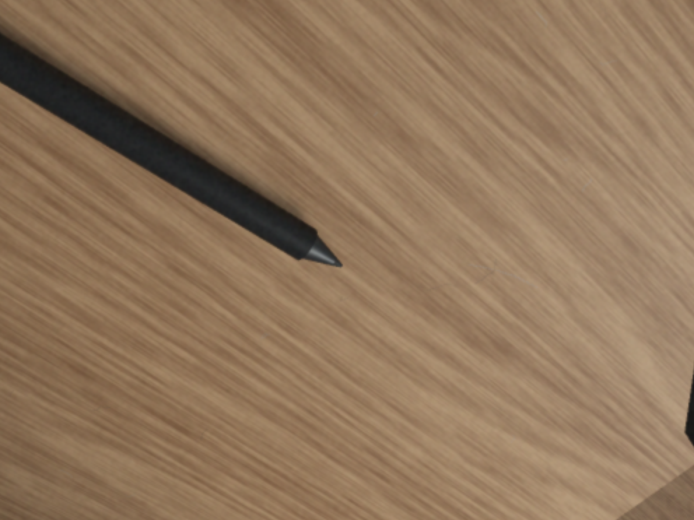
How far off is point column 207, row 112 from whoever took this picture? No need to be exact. about 8 in
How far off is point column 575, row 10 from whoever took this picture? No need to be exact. about 8 in
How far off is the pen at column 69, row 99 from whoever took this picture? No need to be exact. about 8 in
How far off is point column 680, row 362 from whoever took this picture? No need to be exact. about 10 in
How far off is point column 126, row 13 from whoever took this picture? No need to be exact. about 8 in
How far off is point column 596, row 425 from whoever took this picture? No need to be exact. about 11 in
